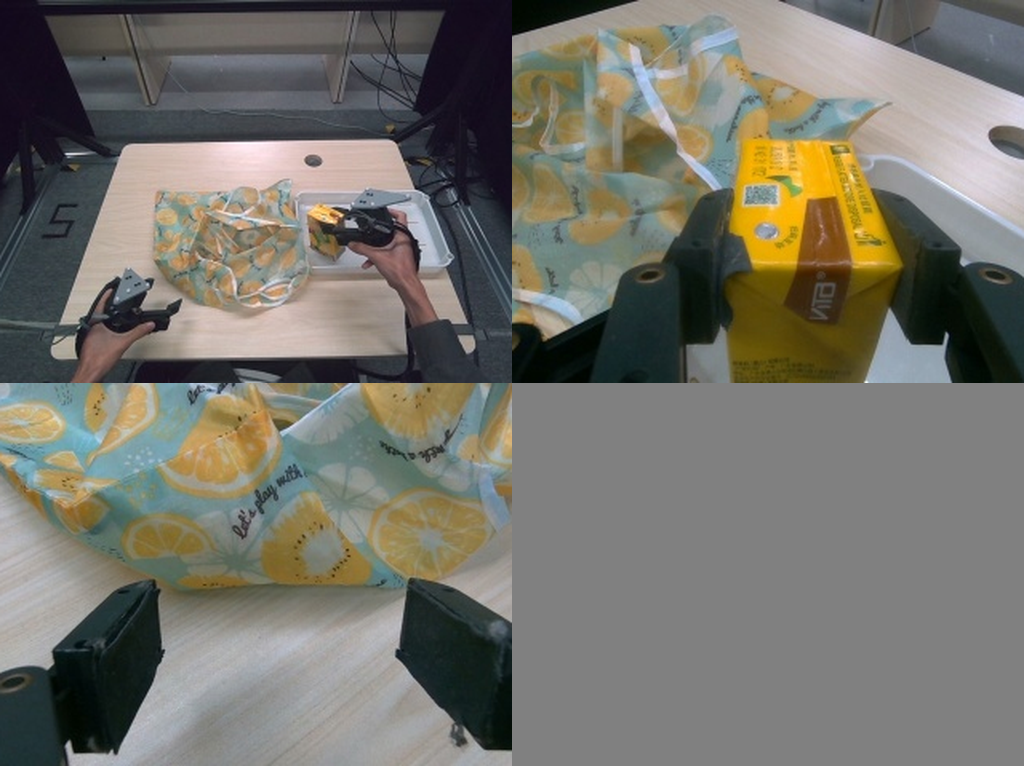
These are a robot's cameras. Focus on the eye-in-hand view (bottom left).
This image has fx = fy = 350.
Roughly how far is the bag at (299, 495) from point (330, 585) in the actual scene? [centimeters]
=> around 5.3cm
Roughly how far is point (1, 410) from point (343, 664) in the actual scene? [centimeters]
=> around 24.8cm
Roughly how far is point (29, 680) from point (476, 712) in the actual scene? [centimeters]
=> around 8.7cm
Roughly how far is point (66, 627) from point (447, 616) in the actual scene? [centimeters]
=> around 14.7cm
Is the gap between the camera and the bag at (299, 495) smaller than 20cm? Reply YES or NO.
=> YES
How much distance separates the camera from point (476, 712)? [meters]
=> around 0.070m
